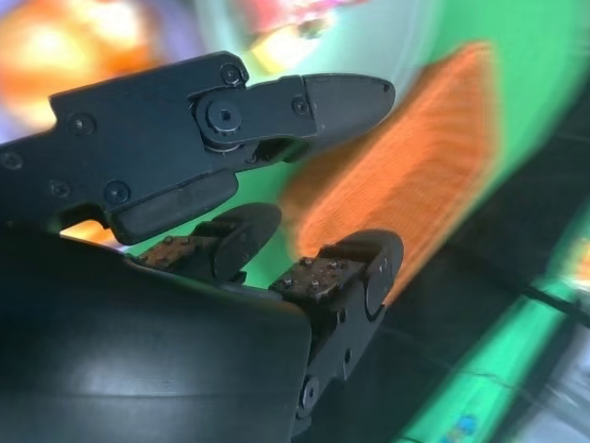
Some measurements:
the surface at (187,137) distance to camera: 0.099 m.
the surface at (30,299) distance to camera: 0.066 m.
the surface at (254,419) distance to camera: 0.090 m.
the surface at (369,108) distance to camera: 0.129 m.
the surface at (175,143) distance to camera: 0.097 m.
the surface at (531,437) distance to camera: 1.612 m.
the surface at (16,303) depth estimate: 0.065 m.
distance between the surface at (531,437) and the surface at (187,137): 2.014 m.
